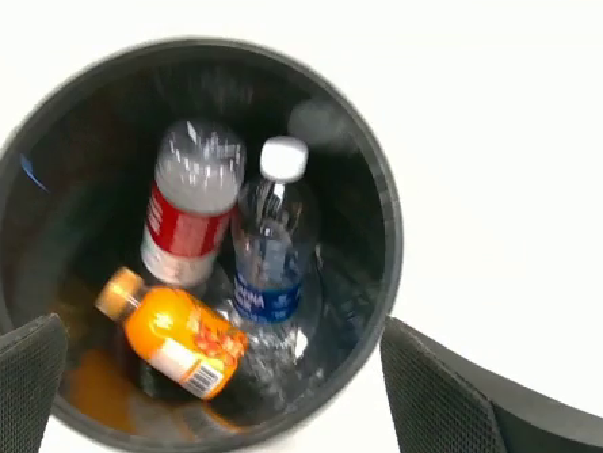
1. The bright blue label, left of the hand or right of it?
right
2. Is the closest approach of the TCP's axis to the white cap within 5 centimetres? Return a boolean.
false
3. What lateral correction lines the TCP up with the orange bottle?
4.5 centimetres to the left
